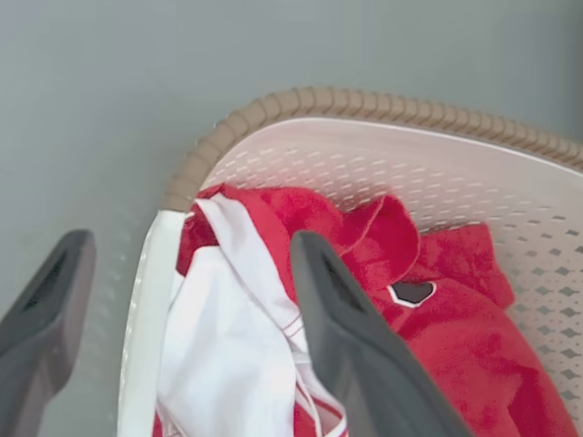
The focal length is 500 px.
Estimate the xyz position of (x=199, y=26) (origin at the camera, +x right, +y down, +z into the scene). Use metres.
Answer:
(-0.060, -0.127, 0.322)

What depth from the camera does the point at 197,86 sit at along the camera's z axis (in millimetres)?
318

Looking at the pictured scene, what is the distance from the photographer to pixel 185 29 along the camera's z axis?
0.32m

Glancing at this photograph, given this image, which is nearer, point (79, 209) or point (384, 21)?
point (79, 209)

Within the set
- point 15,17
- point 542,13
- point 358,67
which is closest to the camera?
point 15,17

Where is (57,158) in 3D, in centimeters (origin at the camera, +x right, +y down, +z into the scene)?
(-13.5, -3.6, 27.0)

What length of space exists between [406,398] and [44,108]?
10.59 inches

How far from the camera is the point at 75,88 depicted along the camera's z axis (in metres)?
0.28

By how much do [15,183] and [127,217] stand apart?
0.07 metres

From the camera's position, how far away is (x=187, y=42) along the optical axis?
317 millimetres

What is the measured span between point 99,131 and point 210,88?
0.08 metres

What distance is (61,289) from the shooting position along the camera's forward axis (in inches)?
3.25

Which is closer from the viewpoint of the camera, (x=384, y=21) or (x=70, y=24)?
(x=70, y=24)

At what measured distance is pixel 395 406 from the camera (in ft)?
0.23

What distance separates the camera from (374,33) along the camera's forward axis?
39.2cm

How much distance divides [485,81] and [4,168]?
1.232 feet

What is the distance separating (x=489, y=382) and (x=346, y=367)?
0.23 metres

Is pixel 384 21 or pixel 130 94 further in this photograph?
pixel 384 21

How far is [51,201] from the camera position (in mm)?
266

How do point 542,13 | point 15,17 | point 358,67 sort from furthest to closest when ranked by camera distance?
point 542,13
point 358,67
point 15,17

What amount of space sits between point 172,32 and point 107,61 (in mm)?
48

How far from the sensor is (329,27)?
372mm

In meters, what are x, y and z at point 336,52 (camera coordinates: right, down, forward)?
(0.031, -0.120, 0.373)
